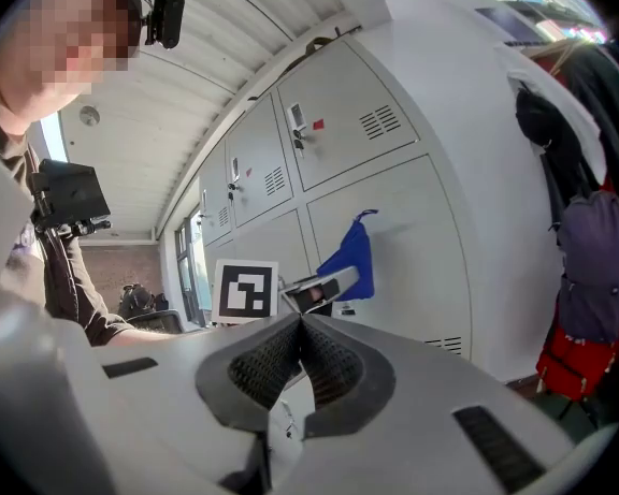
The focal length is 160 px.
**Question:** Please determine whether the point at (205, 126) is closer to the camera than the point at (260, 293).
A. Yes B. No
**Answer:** B

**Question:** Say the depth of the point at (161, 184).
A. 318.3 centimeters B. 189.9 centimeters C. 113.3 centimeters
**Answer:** B

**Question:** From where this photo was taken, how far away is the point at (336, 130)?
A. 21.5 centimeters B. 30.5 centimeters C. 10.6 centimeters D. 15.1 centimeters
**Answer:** B

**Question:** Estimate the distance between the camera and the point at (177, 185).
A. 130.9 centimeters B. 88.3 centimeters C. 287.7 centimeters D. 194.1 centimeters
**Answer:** D

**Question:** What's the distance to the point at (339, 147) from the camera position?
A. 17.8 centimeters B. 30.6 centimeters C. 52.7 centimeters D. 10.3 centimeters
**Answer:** B

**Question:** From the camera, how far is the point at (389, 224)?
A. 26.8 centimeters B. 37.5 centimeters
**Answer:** A

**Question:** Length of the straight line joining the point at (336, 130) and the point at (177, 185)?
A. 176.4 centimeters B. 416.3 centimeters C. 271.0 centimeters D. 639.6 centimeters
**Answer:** C

